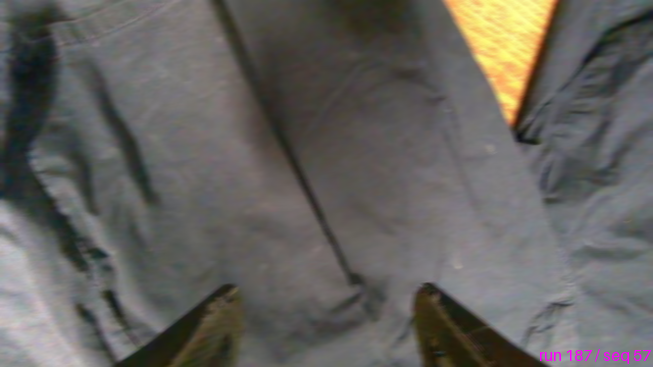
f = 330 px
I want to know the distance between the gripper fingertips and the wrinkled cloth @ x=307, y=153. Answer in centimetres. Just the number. 12.2
